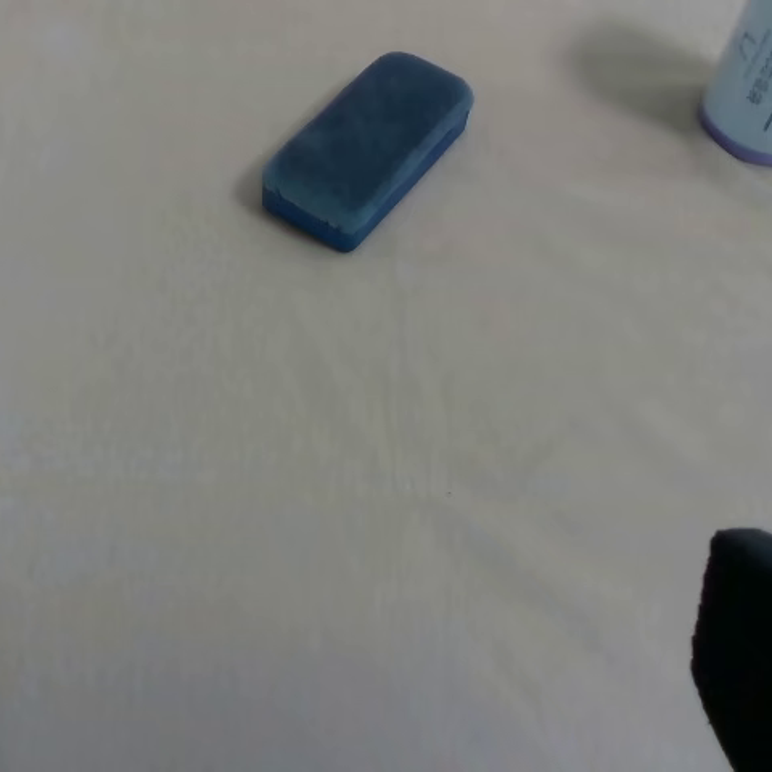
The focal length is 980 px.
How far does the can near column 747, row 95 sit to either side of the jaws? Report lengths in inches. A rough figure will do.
Close to 9 in right.
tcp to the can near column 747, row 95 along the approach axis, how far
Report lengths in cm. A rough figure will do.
38 cm along the approach axis.
